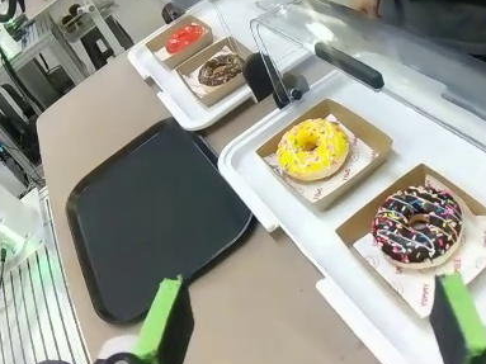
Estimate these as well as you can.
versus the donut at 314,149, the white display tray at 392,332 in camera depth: closer
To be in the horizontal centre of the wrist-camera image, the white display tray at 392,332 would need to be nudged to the left.
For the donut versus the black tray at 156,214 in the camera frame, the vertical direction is up.
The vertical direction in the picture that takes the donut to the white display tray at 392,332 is down.
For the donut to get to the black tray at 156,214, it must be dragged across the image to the left.
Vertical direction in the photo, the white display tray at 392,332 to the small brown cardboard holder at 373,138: up.
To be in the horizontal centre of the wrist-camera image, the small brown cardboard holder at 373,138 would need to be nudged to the left.
